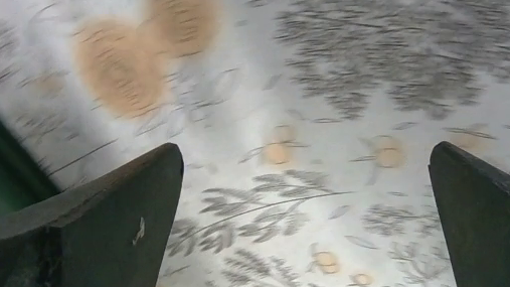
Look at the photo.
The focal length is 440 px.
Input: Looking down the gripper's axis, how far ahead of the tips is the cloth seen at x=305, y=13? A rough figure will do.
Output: 0.05 m.
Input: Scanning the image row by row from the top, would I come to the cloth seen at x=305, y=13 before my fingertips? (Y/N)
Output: Y.
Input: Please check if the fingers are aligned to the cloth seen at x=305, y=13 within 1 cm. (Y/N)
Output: N.
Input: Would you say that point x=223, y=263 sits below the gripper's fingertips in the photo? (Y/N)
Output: Y.
